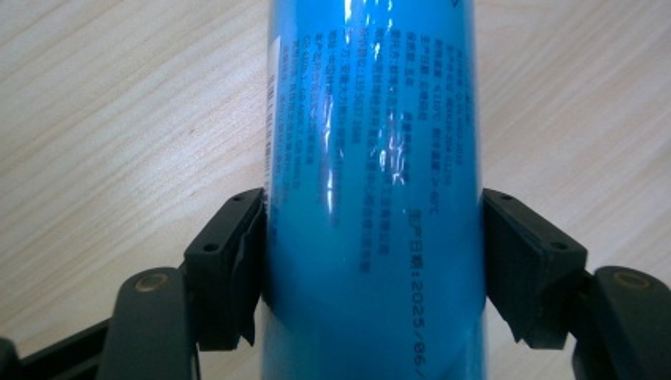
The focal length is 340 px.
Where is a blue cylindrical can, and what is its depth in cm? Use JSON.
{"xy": [375, 288], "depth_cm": 6.8}
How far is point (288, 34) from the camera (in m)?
0.080
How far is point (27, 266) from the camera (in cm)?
14.6
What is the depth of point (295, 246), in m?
0.073
